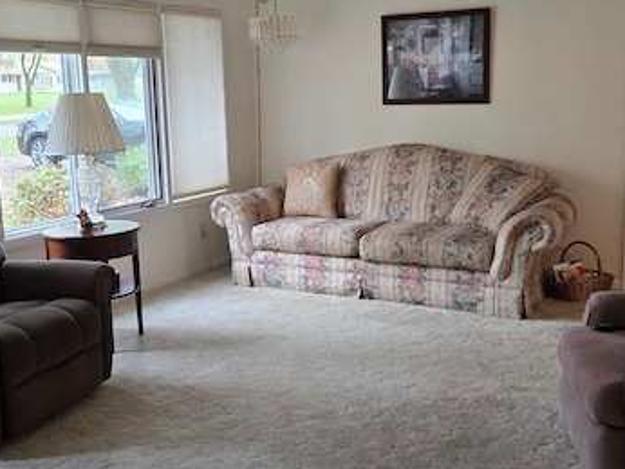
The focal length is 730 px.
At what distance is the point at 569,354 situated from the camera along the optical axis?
2779 millimetres

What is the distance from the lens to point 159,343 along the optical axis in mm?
4218

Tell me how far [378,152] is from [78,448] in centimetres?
345

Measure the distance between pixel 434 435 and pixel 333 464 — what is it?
482mm

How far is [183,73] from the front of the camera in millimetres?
5619

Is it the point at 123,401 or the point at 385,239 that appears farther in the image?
the point at 385,239

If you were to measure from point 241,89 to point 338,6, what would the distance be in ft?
3.56

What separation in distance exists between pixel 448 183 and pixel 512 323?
1275mm

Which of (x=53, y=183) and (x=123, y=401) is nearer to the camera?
(x=123, y=401)

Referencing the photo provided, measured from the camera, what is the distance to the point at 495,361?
3.87 metres

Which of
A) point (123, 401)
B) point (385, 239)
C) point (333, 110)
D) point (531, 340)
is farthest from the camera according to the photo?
point (333, 110)

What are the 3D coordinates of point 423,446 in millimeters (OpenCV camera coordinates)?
(444, 851, 2943)

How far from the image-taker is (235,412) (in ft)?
10.8

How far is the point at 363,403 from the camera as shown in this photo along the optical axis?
336 cm

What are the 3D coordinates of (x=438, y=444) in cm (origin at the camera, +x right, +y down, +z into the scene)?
(50, 85, 296)

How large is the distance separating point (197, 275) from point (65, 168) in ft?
4.83

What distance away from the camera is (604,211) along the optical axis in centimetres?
511

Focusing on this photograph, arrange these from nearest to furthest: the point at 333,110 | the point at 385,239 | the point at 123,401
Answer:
the point at 123,401 < the point at 385,239 < the point at 333,110

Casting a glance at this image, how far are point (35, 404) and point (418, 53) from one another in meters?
3.84

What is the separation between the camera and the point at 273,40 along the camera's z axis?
16.4 feet

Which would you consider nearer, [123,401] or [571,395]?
[571,395]

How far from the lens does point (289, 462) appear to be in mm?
2826

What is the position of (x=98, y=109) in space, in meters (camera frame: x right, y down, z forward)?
(-1.21, -0.71, 4.08)
